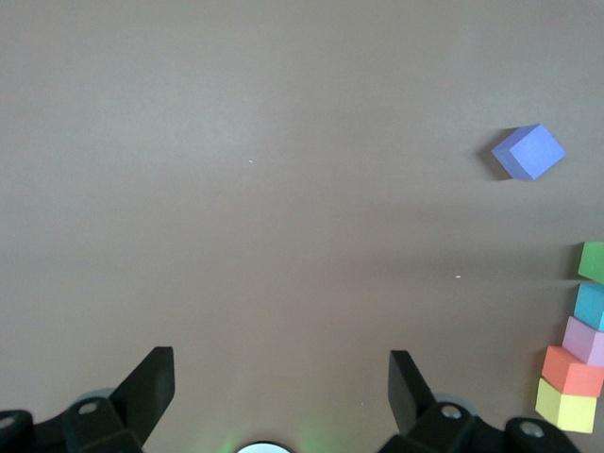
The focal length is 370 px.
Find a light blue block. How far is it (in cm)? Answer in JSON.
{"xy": [531, 150], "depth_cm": 54.1}
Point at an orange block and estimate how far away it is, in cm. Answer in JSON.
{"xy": [571, 377], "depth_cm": 61.8}
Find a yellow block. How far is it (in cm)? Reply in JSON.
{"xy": [571, 412], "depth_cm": 63.0}
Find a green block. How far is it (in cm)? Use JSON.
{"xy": [588, 261], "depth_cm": 62.1}
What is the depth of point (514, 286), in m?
0.646
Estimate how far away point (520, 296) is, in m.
0.649
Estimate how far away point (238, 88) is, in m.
0.592
